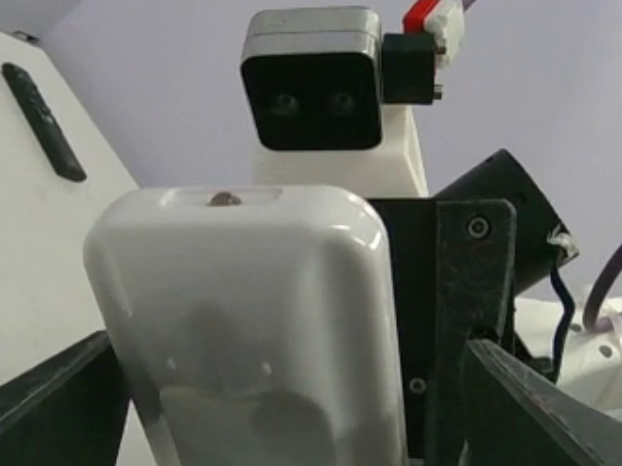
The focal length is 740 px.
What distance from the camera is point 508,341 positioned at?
0.21m

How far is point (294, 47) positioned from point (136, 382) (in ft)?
0.42

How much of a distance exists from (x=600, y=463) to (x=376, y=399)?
41 mm

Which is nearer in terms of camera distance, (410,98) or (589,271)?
(410,98)

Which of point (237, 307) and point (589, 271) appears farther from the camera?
point (589, 271)

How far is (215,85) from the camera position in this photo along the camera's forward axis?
939 millimetres

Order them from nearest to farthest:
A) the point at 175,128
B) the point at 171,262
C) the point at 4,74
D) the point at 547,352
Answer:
the point at 171,262 < the point at 547,352 < the point at 4,74 < the point at 175,128

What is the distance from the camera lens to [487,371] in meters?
0.13

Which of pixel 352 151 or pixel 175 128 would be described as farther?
pixel 175 128

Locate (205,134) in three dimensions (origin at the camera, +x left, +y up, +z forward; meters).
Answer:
(0.133, 0.124, 0.941)

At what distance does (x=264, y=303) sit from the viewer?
10.6 cm

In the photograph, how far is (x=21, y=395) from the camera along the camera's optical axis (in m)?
0.11

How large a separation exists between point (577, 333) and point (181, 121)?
0.67 meters

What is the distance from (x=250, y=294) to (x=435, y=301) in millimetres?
126

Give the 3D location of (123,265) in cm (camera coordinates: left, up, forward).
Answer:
(2.8, -0.5, 10.9)

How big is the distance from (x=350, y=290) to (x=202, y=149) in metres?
0.85

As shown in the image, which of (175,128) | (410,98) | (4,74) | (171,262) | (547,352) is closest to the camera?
(171,262)

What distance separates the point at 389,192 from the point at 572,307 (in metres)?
0.16

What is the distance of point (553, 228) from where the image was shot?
290 mm

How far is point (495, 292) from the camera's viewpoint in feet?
0.68

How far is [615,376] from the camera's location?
1.236 ft

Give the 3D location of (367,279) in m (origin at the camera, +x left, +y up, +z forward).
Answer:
(-0.008, -0.007, 0.107)

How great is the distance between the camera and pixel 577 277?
84.9 centimetres
